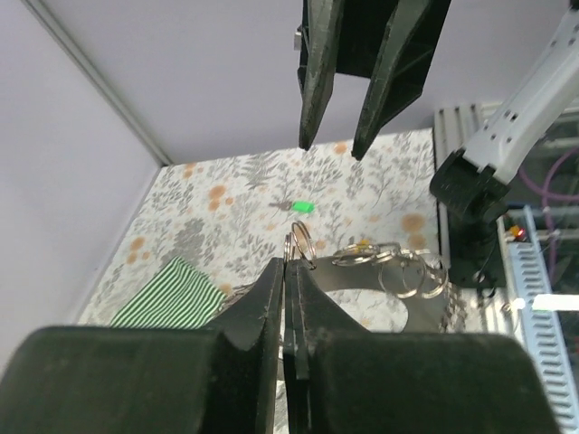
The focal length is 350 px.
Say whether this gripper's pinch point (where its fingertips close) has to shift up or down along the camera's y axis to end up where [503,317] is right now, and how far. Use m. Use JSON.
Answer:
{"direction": "down", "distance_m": 0.109}

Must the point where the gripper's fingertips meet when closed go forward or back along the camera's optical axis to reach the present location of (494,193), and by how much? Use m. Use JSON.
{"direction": "forward", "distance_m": 0.283}

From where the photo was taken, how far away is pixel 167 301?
66.4 centimetres

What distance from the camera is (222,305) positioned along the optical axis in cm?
61.2

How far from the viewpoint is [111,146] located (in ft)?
2.846

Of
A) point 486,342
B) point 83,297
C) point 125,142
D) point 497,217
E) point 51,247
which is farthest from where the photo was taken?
point 125,142

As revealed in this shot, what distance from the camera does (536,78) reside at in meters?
0.391

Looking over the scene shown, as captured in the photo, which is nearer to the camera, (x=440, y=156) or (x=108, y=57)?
(x=440, y=156)

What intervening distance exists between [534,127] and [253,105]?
1.911 ft

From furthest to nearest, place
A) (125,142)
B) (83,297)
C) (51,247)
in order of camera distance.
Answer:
(125,142), (83,297), (51,247)

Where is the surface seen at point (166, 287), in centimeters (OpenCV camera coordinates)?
(-24.2, 12.9, 68.1)

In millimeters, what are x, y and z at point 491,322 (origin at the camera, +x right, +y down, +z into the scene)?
(266, 134, 463)

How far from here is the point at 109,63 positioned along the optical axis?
79.8cm

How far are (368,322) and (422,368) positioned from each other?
0.518 metres

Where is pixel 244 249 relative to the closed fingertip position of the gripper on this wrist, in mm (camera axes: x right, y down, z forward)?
(-89, 35, 543)

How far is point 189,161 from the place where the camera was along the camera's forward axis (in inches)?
39.87

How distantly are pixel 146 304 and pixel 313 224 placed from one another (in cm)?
35.6

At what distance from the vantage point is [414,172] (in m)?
0.663

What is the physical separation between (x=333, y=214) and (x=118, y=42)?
596mm

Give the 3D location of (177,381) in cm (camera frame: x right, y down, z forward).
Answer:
(-1.0, 1.4, 3.0)

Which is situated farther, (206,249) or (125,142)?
(125,142)

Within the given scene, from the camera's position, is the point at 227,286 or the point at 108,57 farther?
the point at 108,57

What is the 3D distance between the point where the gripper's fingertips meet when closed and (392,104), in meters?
0.101

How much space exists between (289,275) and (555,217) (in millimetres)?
562

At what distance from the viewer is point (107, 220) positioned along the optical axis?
0.847 metres

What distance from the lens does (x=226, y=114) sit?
2.814 ft

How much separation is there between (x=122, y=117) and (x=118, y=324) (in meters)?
0.530
